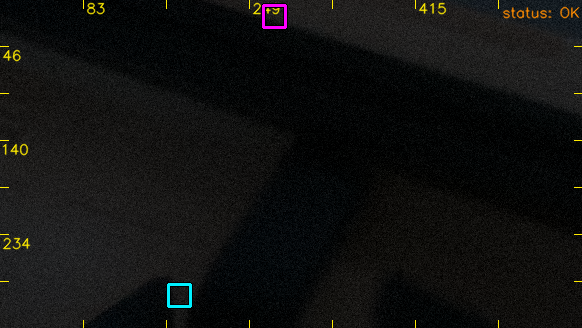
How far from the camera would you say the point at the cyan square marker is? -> about 5.1 inches
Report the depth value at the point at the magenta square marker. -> about 5.2 inches
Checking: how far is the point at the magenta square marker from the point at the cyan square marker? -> about 2.9 inches
